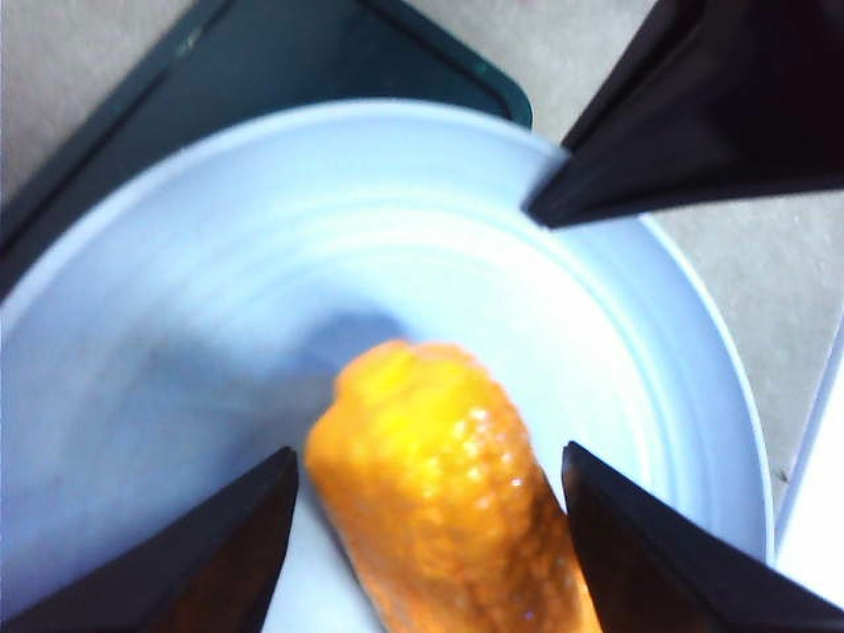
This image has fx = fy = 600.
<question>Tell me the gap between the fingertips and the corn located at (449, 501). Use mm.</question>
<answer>14 mm</answer>
